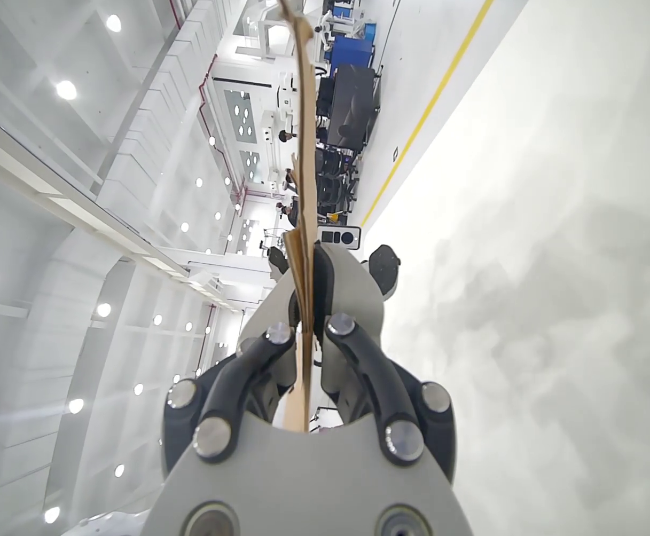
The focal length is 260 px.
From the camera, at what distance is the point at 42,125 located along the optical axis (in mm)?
2722

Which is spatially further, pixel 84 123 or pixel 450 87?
pixel 84 123

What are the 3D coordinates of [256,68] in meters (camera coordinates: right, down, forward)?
(-1.602, -4.626, 5.510)

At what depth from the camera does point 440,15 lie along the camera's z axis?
5.938 feet

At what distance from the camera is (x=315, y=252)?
11.5cm

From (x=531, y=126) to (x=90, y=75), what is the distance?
5.413 m

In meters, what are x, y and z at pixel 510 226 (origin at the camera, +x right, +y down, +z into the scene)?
(0.191, -0.043, 0.257)

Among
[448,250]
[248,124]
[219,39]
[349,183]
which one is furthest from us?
[248,124]

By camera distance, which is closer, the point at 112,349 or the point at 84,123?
the point at 84,123

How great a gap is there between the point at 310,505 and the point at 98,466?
6.484 meters

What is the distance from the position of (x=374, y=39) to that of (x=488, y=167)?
488.6 cm

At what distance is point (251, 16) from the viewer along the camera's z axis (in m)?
5.109

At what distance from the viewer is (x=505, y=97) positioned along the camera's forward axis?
27.1 cm

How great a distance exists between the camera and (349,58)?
361.4cm

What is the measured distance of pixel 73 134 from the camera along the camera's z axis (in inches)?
125.53

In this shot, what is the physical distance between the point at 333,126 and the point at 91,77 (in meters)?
3.659

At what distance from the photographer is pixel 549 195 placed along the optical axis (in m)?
0.214
